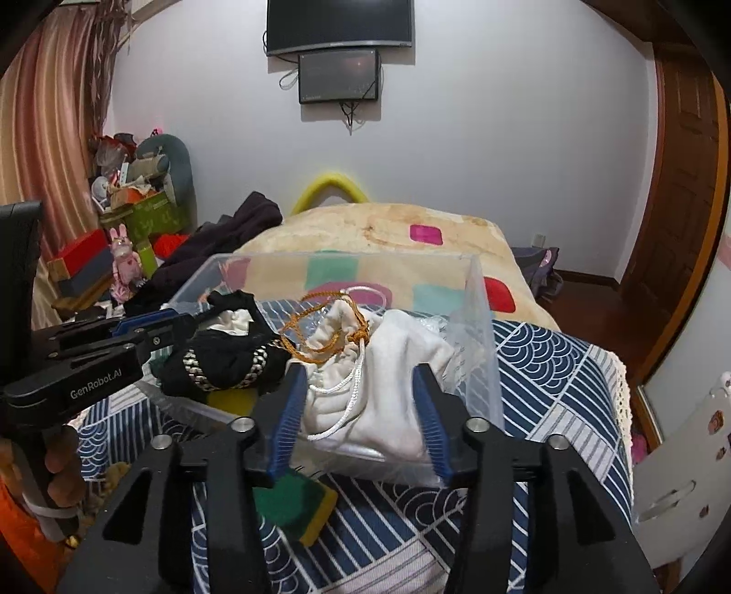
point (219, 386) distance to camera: 0.136 m.
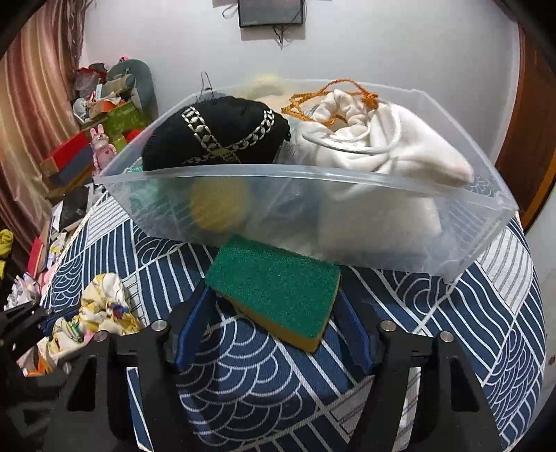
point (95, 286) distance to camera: 0.117 m.
